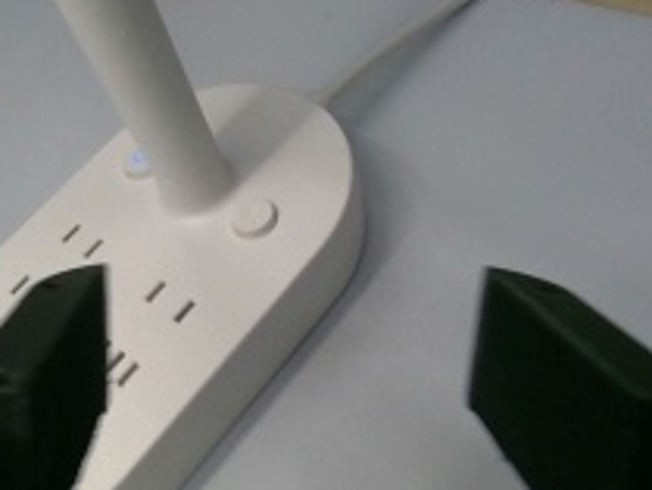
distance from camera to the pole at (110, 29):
15.9 centimeters
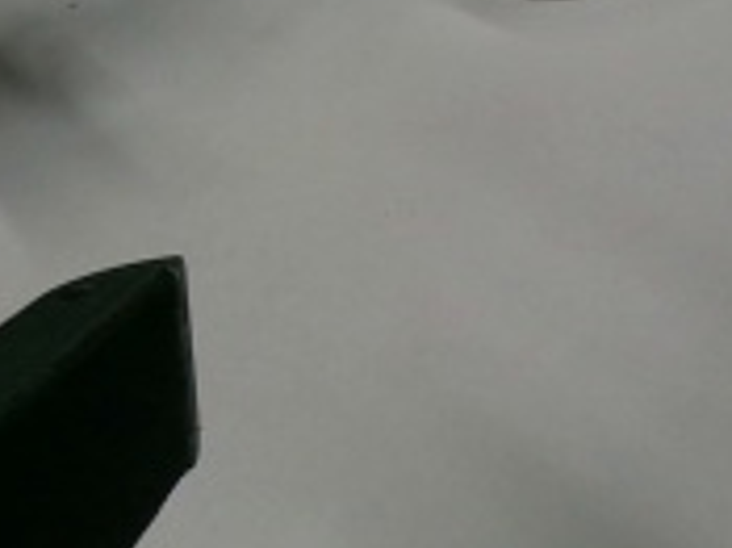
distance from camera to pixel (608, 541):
17.0 centimeters
